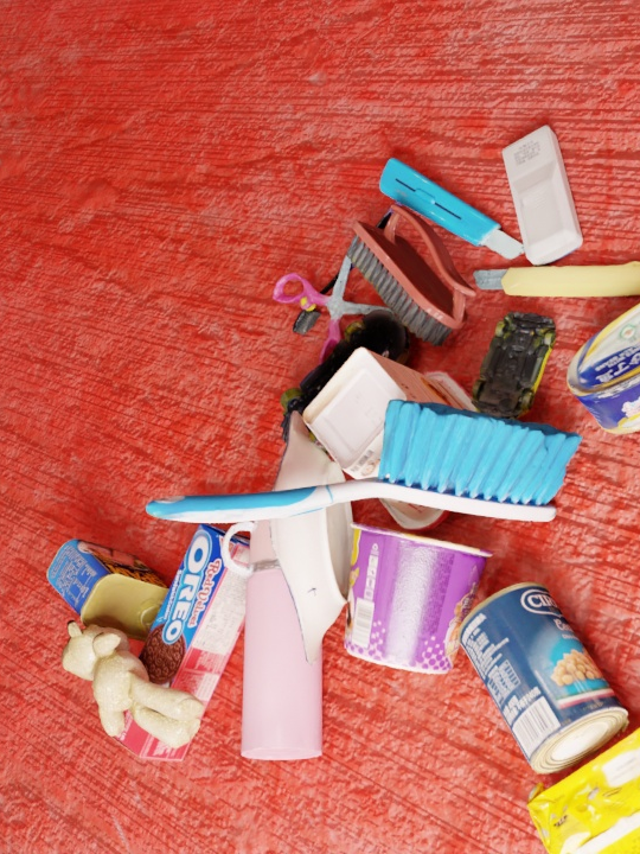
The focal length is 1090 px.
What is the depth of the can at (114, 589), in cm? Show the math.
Edge pixels: (47, 570), (160, 608)
Real span parallel to the image plane ≈ 11.2 cm
Span in pixels = √((160 - 47)² + (608 - 570)²) = 119 px
Distance = focal length × real span / span in pixels = 1090 × 11.2 / 119 = 102.6 cm
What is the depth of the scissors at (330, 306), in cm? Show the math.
Edge pixels: (284, 274), (334, 346)
Real span parallel to the image plane ≈ 8.2 cm
Span in pixels = √((334 - 284)² + (346 - 274)²) = 88 px
Distance = focal length × real span / span in pixels = 1090 × 8.2 / 88 = 101.6 cm
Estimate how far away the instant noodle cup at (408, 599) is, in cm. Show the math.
Edge pixels: (353, 528), (490, 556)
Real span parallel to the image plane ≈ 10.6 cm
Span in pixels = √((490 - 353)² + (556 - 528)²) = 140 px
Distance = focal length × real span / span in pixels = 1090 × 10.6 / 140 = 82.5 cm
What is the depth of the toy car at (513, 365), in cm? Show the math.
Edge pixels: (534, 313), (496, 416)
Real span parallel to the image plane ≈ 8.8 cm
Span in pixels = √((534 - 496)² + (416 - 313)²) = 110 px
Distance = focal length × real span / span in pixels = 1090 × 8.8 / 110 = 87.2 cm
